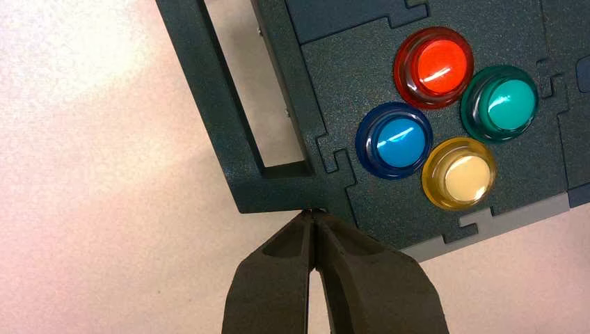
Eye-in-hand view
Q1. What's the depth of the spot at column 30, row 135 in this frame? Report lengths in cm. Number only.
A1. 18

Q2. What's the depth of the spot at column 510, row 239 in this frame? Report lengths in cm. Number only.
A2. 23

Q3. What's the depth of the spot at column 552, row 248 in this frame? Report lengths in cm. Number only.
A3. 23

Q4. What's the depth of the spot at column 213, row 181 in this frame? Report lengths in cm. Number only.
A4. 20

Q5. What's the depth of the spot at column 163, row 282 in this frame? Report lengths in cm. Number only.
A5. 21

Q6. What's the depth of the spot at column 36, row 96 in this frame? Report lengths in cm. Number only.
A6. 18

